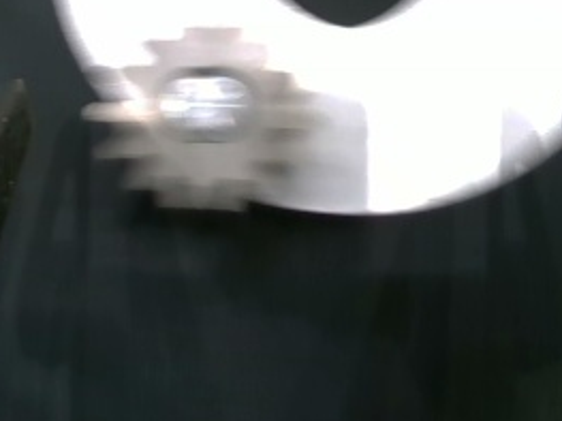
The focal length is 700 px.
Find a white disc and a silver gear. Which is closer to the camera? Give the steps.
White disc: at (443, 82), depth ≈ 16.0 cm
Silver gear: at (210, 120), depth ≈ 13.5 cm
Compare the depths: 13.5 < 16.0
Closer to the camera: silver gear
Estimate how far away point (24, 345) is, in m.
0.170
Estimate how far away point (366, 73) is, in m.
0.161
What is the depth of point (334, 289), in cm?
16.5
